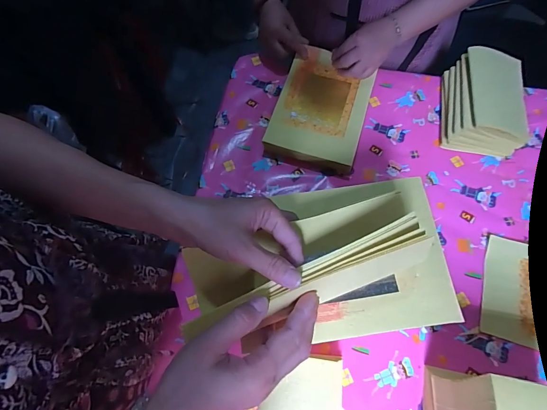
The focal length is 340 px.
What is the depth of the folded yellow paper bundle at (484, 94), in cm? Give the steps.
Endpoints: (484, 46), (484, 155)
True size ≈ 19.5 cm
Size in pixels = 155 − 46 = 109 px
Depth = focal length × true size ÷ size in pixels = 340 × 19.5 ÷ 109 = 60.8 cm
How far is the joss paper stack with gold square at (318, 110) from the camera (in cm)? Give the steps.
Endpoints: (330, 52), (298, 162)
True size ≈ 21.5 cm
Size in pixels = √((330 − 298)² + (162 − 52)²) = 115 px
Depth = focal length × true size ÷ size in pixels = 340 × 21.5 ÷ 115 = 63.6 cm
